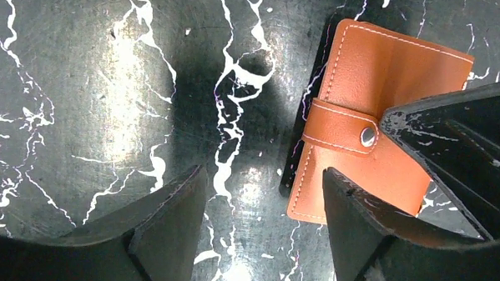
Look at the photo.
Prompt: Is the brown card holder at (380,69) inside 200 millimetres of the manipulator's finger tips? Yes or no?
Response: yes

